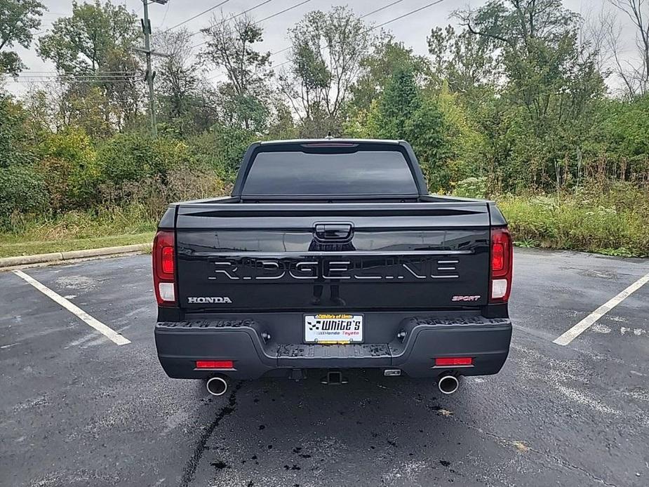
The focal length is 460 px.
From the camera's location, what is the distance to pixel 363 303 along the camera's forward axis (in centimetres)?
256

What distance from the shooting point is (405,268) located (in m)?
2.50

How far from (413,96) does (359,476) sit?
69.1 ft

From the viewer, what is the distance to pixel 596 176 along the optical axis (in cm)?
1134

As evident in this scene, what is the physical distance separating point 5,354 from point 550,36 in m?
23.2

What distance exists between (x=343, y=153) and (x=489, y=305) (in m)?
1.93

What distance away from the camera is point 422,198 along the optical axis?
3.87 m

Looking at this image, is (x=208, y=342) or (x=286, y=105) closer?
(x=208, y=342)

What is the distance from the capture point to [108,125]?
25.3 meters

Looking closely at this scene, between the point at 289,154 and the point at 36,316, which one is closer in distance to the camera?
the point at 289,154

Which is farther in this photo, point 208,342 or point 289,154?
point 289,154

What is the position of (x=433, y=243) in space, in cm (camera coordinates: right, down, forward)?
(59, 0, 249)

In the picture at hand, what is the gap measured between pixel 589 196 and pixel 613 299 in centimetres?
588

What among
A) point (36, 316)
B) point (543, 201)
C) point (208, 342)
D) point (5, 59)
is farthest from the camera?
point (5, 59)

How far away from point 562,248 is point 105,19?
34.5m

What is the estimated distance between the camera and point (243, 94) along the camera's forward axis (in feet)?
98.0

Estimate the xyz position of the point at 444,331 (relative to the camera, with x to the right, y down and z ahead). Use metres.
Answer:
(0.64, 0.47, 2.45)

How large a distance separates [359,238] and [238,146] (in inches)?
1004

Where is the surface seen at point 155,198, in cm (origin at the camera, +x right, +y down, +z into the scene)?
(-534, -141, 1454)

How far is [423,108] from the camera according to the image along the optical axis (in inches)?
816

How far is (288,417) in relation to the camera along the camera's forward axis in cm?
304

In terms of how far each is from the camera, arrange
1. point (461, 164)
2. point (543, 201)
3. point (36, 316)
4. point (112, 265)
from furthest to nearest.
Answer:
point (461, 164), point (543, 201), point (112, 265), point (36, 316)

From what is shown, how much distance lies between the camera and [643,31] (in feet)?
70.9
